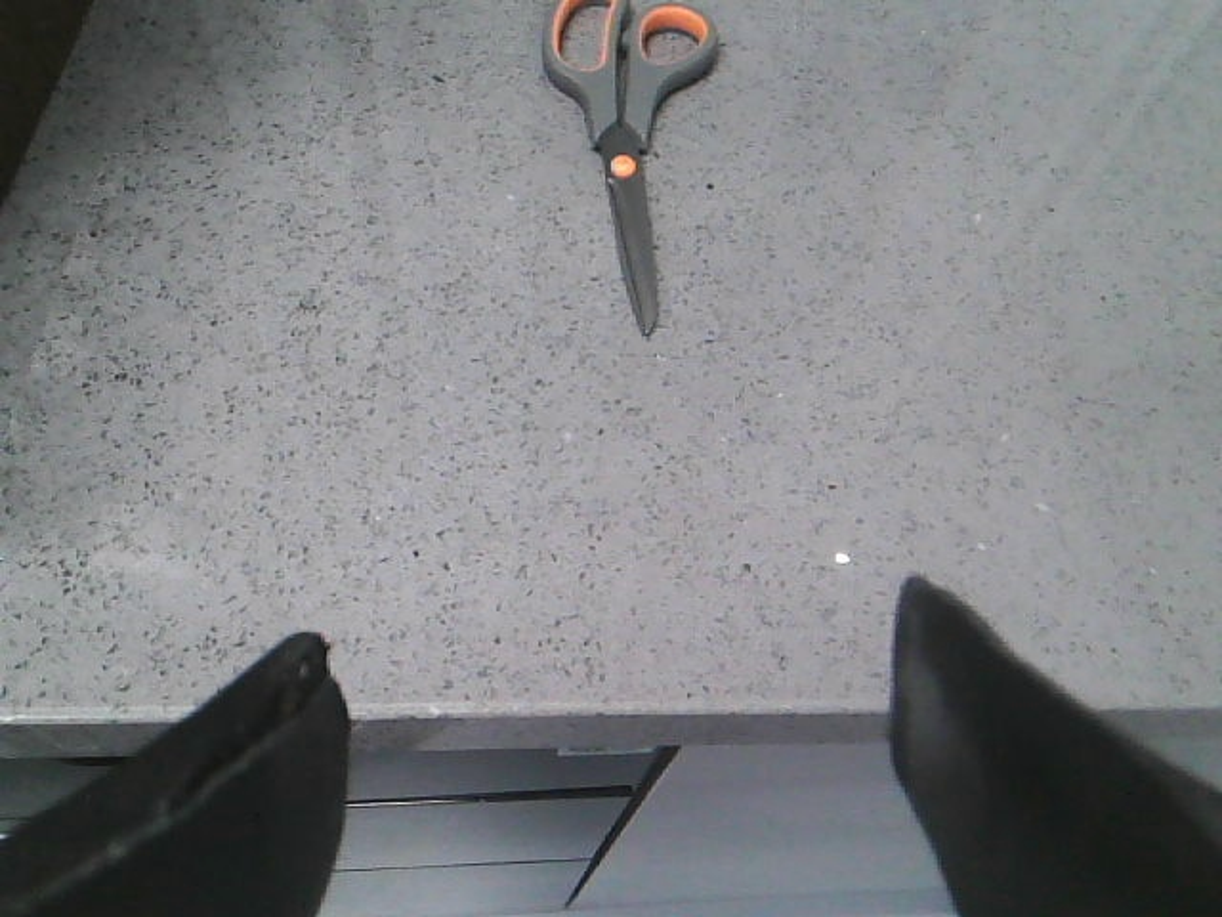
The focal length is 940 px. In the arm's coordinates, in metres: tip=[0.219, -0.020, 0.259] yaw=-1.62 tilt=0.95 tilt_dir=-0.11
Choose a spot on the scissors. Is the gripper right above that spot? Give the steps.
Scissors: pixel (621, 90)
Where the gripper would land: (574, 891)
Gap right in the image ≈ 0.016 m
Gap up in the image ≈ 0.311 m
Image right, in the arm's axes = (cos(yaw), sin(yaw)) = (cos(-1.62), sin(-1.62)) = (-0.049, -0.999)
Image up, in the arm's axes = (-sin(yaw), cos(yaw)) = (0.999, -0.049)
Move = gap right * image right + gap up * image up = 0.016 * (-0.049, -0.999) + 0.311 * (0.999, -0.049) = (0.310, -0.031) m
Target = tip + move = (0.219, -0.020) + (0.310, -0.031) = (0.529, -0.051) m
Distance to move = sqrt(0.310^2 + (-0.031)^2) = 0.312 m
Lined up (within 0.02 m)? 0.312 >= 0.02, so no
